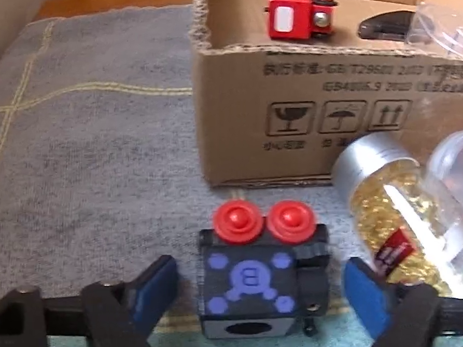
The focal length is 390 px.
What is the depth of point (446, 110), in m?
0.175
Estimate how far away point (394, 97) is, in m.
0.164
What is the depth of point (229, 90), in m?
0.148
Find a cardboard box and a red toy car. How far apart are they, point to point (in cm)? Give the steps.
Cardboard box: pixel (276, 110), depth ≈ 16.0 cm
Red toy car: pixel (296, 16), depth ≈ 25.0 cm
Difference across the image ≈ 8.3 cm
Depth difference = 25.0 - 16.0 = 9.0 cm
Total distance = √(difference across the image² + depth difference²) = √(8.3² + 9.0²) = 12.2 cm
